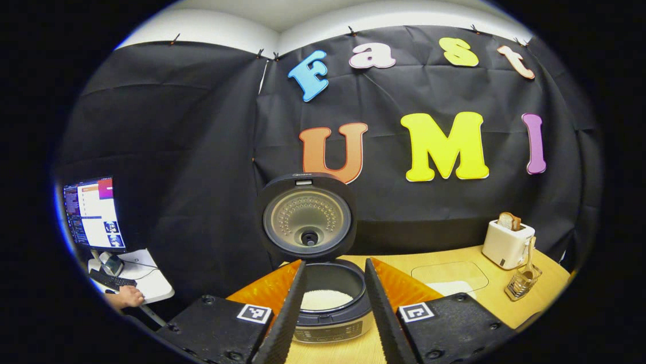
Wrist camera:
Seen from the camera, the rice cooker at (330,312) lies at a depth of 9 inches.
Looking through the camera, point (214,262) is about 27 inches away.
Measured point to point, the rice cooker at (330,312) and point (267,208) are 10 inches apart.
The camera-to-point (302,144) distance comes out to 31 inches.
